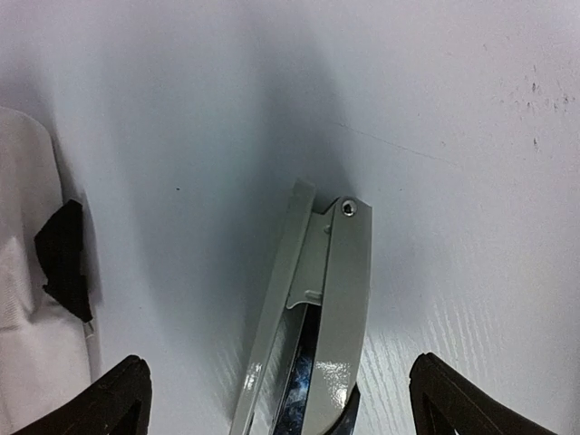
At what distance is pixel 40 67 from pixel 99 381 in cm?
25.3

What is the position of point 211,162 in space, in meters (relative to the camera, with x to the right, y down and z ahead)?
(-0.037, -0.029, 0.158)

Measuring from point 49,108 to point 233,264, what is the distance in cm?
18.4

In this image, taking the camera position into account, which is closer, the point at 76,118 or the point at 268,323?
the point at 268,323

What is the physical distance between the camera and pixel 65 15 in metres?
0.177

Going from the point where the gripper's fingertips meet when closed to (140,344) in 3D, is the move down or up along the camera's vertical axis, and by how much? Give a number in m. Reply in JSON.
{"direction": "down", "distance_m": 0.027}

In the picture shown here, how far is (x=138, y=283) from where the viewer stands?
16.7 centimetres

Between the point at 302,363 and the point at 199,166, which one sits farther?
the point at 199,166

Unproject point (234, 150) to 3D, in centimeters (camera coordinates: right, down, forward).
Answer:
(-2.5, -3.4, 15.6)

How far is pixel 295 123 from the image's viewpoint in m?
0.150

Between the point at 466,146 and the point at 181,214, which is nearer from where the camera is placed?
the point at 466,146

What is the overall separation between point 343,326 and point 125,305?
13.1 centimetres

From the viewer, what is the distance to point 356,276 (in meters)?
0.123

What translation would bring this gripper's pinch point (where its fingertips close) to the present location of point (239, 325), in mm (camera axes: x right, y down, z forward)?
(-25, 6, 64)

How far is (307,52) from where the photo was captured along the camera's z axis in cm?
14.8

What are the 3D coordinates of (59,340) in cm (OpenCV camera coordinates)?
(-13.6, 7.4, 14.6)

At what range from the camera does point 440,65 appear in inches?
5.40

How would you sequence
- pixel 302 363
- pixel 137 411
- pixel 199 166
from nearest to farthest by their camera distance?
pixel 137 411 → pixel 302 363 → pixel 199 166

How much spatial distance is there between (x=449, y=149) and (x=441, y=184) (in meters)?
0.019

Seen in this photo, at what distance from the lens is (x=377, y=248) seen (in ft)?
0.478

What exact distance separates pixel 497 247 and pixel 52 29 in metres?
0.357

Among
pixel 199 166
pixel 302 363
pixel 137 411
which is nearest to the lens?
pixel 137 411

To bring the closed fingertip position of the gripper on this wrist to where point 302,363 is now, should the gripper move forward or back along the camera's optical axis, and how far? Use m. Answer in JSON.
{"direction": "forward", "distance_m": 0.035}

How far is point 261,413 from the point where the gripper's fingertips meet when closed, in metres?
0.090

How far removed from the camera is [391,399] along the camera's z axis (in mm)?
146

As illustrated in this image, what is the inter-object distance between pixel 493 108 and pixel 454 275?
91mm

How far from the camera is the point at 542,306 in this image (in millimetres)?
131
